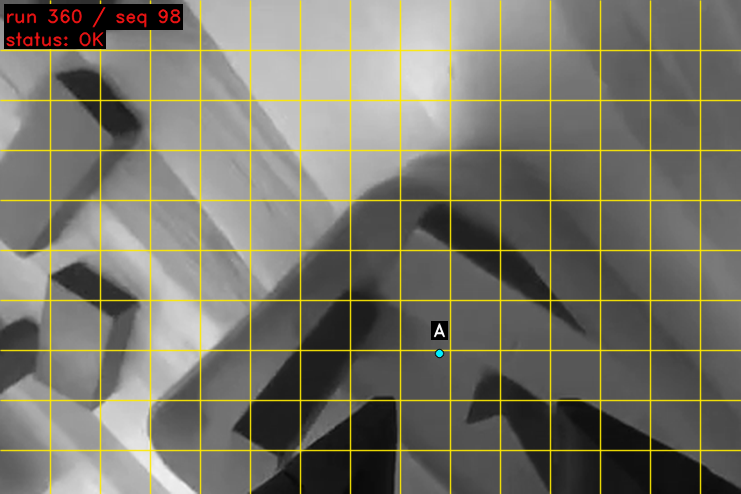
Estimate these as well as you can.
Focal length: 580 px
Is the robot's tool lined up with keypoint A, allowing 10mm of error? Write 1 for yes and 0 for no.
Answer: 0
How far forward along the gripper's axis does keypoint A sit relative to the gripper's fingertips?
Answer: Around 90mm to go.
